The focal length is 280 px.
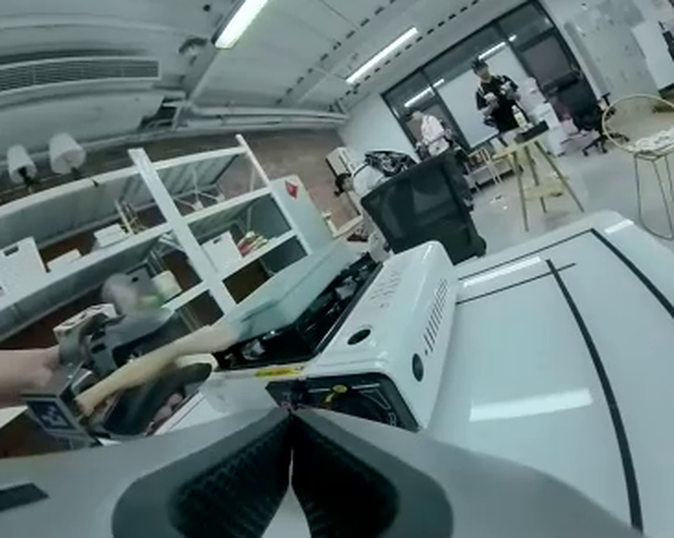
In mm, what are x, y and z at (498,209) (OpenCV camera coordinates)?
(1989, -722, 3216)

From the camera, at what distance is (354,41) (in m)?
3.11

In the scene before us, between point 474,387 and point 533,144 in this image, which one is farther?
point 533,144

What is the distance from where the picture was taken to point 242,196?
6.420ft

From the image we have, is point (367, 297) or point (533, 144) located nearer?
point (367, 297)

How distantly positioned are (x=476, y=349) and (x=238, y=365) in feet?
0.95

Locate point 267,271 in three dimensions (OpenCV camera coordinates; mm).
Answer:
(-683, 29, 2698)

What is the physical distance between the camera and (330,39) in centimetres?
293.5

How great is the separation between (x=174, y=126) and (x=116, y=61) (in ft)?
3.00

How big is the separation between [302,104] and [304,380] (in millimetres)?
4897

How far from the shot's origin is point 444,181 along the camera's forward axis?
4.394 ft

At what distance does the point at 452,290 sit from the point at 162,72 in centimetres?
289.6

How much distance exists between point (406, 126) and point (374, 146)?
680 mm

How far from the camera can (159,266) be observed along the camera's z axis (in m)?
1.84

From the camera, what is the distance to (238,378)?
0.29 metres

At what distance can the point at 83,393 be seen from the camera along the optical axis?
6.64 inches

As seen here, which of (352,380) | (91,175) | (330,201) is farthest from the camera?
(330,201)

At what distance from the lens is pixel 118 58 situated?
4.102 feet

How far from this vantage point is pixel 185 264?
2.05 m

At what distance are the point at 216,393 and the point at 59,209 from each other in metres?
1.61

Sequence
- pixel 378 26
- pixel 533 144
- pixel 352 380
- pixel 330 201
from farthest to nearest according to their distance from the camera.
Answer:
1. pixel 330 201
2. pixel 378 26
3. pixel 533 144
4. pixel 352 380

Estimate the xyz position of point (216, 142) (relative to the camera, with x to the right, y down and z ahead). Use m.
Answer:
(-1.349, -1.459, 2.822)
